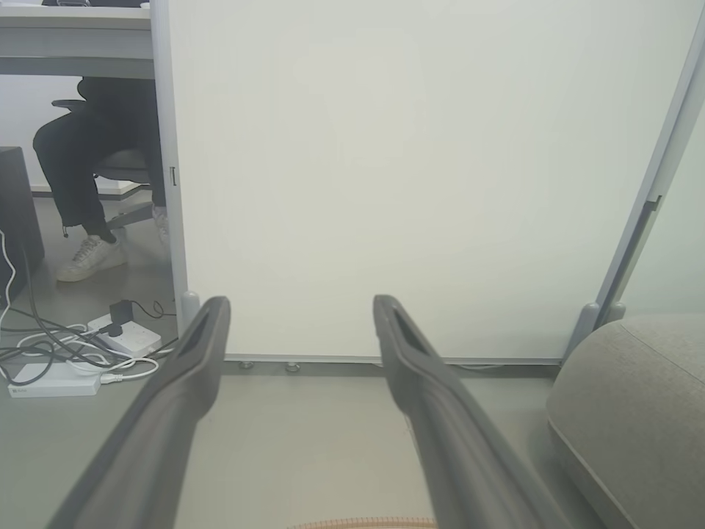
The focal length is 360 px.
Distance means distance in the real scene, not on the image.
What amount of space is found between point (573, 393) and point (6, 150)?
1.790 metres

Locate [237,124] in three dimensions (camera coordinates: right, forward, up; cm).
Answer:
(-20.6, 63.6, 25.3)

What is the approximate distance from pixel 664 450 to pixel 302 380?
2.198ft

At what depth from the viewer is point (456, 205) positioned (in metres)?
0.768

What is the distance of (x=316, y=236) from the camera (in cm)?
74.3

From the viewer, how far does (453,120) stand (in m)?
0.701

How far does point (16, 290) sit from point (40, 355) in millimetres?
486

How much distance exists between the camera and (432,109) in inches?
27.05

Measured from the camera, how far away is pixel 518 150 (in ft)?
2.447

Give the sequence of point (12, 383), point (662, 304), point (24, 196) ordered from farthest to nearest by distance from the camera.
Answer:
point (24, 196) → point (662, 304) → point (12, 383)

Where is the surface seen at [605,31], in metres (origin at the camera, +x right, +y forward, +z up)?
(0.451, 0.686, 0.417)

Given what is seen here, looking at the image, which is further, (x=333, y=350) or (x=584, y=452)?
(x=333, y=350)

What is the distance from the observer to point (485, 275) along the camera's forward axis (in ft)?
2.780

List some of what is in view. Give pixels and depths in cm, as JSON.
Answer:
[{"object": "seated person", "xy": [73, 155], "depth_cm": 113.9}]

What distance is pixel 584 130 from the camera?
2.469 ft

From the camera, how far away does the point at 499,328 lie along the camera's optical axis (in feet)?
2.992

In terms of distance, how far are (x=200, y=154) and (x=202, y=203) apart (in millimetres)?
92

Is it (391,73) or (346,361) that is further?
(346,361)
